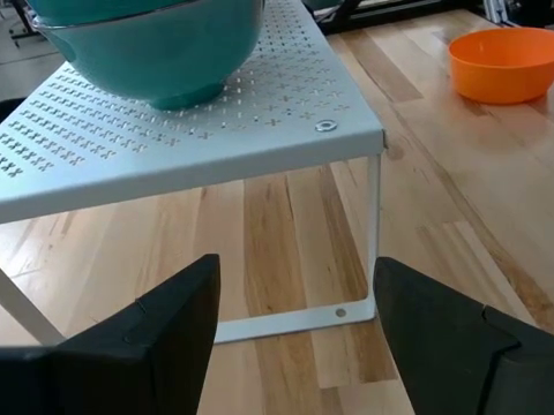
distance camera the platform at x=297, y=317 0.249 meters
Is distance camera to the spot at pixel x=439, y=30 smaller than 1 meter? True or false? True
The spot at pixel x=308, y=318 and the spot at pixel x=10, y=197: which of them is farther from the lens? The spot at pixel x=308, y=318
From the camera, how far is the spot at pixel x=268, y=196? 0.354 meters
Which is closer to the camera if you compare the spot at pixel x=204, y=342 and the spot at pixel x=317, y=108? The spot at pixel x=204, y=342
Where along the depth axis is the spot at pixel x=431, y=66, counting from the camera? 0.513 meters
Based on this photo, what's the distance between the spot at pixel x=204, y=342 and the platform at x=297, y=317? 0.171 meters
